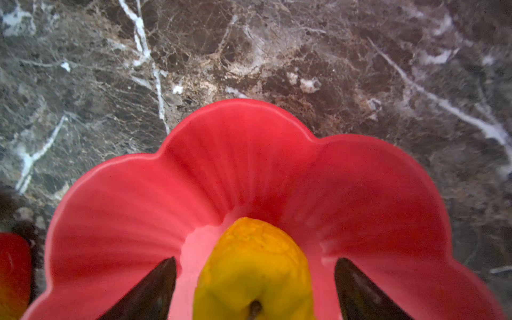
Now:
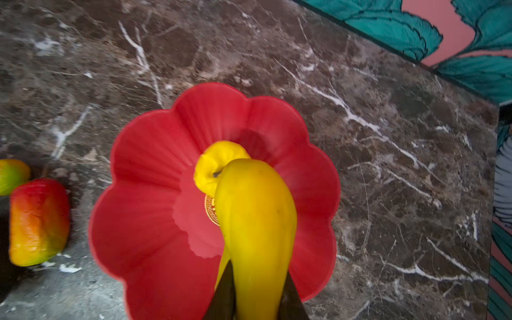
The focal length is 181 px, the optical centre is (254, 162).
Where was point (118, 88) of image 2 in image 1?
[103, 90]
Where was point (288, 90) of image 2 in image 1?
[388, 103]
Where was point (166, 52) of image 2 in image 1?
[178, 28]
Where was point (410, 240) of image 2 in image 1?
out of view
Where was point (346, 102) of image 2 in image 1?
[510, 133]
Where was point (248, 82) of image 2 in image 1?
[312, 85]
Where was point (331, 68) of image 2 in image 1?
[488, 59]
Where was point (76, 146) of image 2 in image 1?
[45, 177]
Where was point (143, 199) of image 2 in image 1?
[115, 292]
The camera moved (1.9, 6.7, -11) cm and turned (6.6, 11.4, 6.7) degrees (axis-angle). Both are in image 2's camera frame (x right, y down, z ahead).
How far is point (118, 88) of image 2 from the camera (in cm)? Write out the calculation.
In image 1: (103, 90)
Lens distortion: small
Without the rotation = (103, 90) rotated by (-6.6, -11.4, -6.7) degrees = (28, 123)
Parallax in x = 28 - 118 = -90 px
Pixels from centre = 28 - 254 = -226 px
Depth = (focal length × move right - pixels from centre × move ahead) / parallax = (181 × 1.9 - (-226) × (-11)) / (-90) = (343.9 - 2486) / (-90) = -2142.1 / (-90) = 23.8 cm
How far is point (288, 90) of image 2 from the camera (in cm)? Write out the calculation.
In image 1: (388, 103)
Lens distortion: small
Without the rotation = (388, 103) rotated by (-6.6, -11.4, -6.7) degrees = (330, 119)
Parallax in x = 330 - 288 = 42 px
Pixels from centre = 330 - 254 = 76 px
Depth = (focal length × move right - pixels from centre × move ahead) / parallax = (181 × 1.9 - 76 × (-11)) / 42 = (343.9 - (-836)) / 42 = 1179.9 / 42 = 28.1 cm
